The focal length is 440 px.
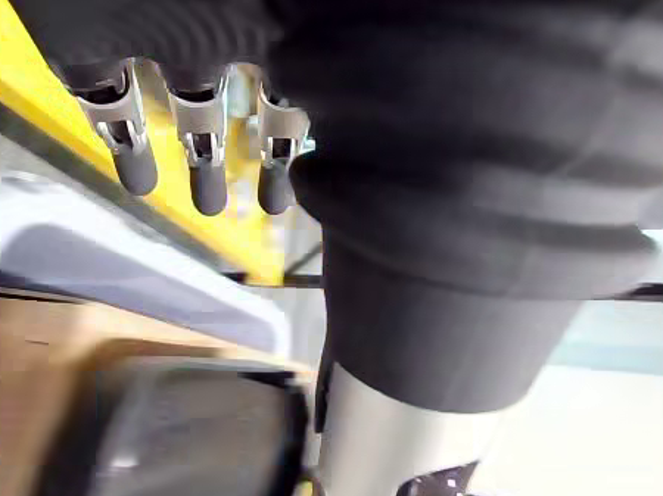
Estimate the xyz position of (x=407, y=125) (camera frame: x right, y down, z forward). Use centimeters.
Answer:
(1.0, -1.6, 6.0)

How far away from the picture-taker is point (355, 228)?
6.6 cm

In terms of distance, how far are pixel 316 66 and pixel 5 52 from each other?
1.892ft

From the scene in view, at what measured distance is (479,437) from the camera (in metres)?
0.085

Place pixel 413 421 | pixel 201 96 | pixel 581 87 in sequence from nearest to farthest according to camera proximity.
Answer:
1. pixel 581 87
2. pixel 413 421
3. pixel 201 96

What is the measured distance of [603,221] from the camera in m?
0.065

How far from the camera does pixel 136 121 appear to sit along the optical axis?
148mm

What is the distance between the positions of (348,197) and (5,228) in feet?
0.672

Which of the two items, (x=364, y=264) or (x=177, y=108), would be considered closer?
(x=364, y=264)

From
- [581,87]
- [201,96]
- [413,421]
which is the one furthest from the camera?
[201,96]

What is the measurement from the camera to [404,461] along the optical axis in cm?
8.4

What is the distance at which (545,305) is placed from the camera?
0.069 m

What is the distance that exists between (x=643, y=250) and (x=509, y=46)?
0.039 meters

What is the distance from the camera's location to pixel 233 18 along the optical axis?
71 millimetres

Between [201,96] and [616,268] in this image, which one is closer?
[616,268]

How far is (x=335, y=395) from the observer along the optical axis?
0.089m

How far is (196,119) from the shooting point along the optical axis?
0.153 metres

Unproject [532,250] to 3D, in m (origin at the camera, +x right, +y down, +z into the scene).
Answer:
(0.027, 0.001, 0.062)

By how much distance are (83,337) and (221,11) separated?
0.589ft

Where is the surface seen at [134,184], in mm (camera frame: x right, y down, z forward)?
(-77, -24, 168)

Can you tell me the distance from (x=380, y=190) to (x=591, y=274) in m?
0.032

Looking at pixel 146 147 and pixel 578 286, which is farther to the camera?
pixel 146 147

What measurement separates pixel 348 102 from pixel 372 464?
6.7 centimetres
